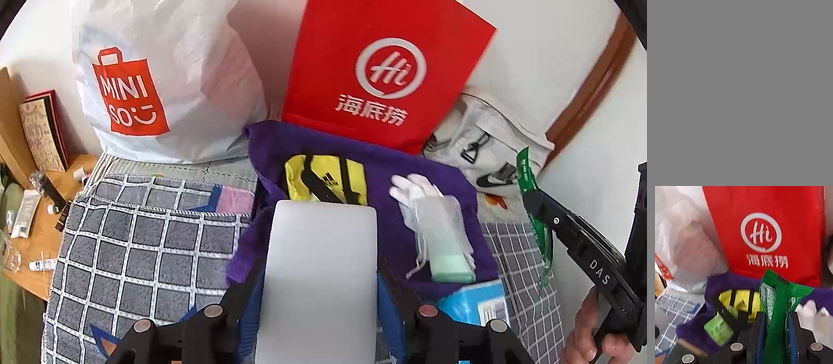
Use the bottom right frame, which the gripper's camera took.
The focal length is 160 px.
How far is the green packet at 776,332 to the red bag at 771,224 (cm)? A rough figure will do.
22 cm
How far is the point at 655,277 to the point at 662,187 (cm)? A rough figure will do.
67 cm
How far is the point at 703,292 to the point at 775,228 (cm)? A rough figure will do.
28 cm
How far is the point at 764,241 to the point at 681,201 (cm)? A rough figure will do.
22 cm
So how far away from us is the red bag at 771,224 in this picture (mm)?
The red bag at 771,224 sits about 277 mm away.
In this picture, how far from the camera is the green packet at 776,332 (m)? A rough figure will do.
0.11 m, roughly.
